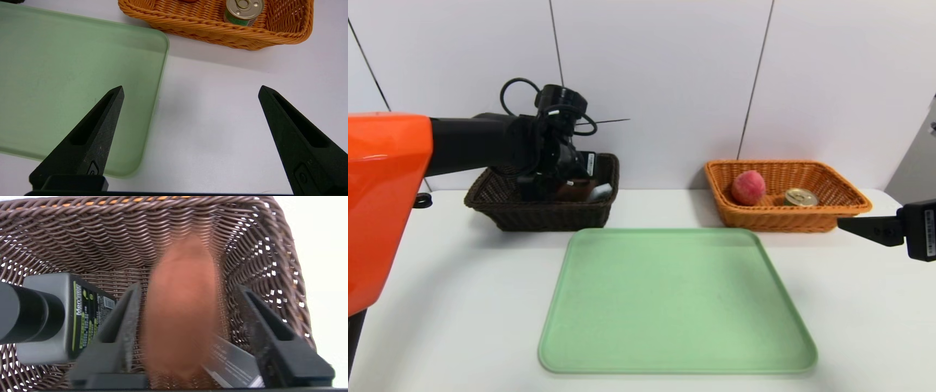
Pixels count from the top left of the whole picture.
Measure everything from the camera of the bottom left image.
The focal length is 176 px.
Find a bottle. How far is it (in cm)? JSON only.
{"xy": [44, 318], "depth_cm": 10.4}
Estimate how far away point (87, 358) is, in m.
0.07
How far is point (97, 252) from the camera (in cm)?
20.8
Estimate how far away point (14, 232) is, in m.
0.17
